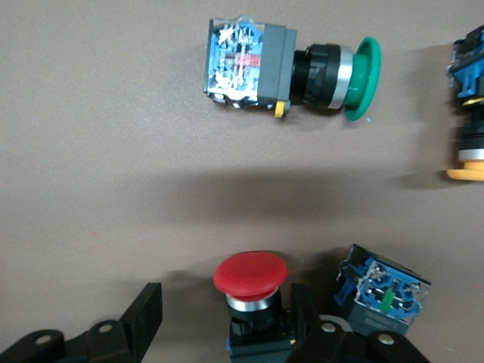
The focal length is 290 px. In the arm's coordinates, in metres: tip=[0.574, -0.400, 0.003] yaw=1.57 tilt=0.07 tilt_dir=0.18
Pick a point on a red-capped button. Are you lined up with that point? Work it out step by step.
Red-capped button: pixel (247, 276)
Going straight down, the gripper lands at: (225, 295)
Offset right in the picture ≈ 0.012 m
Offset up in the picture ≈ 0.016 m
Picture right, in the arm's axes = (cos(yaw), sin(yaw)) = (cos(1.57), sin(1.57)) = (0.001, 1.000)
Picture up, in the arm's axes = (-sin(yaw), cos(yaw)) = (-1.000, 0.001)
Move = offset right · picture right + offset up · picture up = 0.012 · (0.001, 1.000) + 0.016 · (-1.000, 0.001) = (-0.016, 0.012) m
New position = tip + move = (0.574, -0.400) + (-0.016, 0.012) = (0.558, -0.388) m
Length of the move = √((-0.016)² + 0.012²) = 0.02000 m
Lined up (within 0.02 m)? 0.02000 ≥ 0.02, so no
